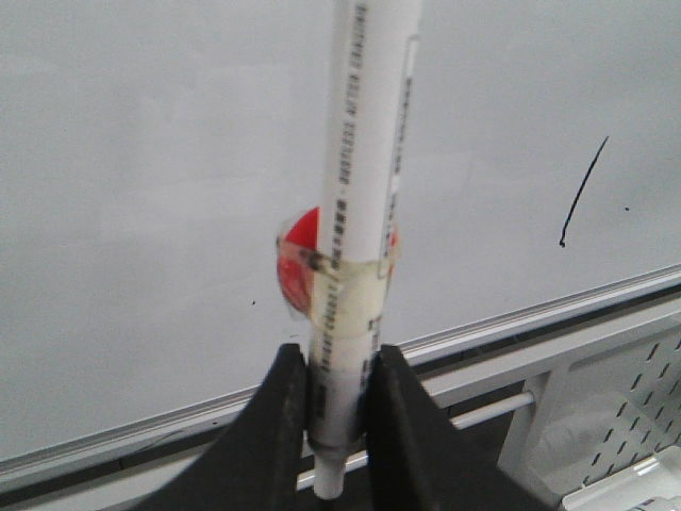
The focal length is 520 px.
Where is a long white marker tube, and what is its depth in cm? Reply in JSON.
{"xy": [375, 31], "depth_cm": 8.4}
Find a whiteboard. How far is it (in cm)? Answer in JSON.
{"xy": [162, 122], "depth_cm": 19.7}
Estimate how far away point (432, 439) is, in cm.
7.8
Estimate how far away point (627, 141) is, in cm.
31.1
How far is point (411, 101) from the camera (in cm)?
23.7
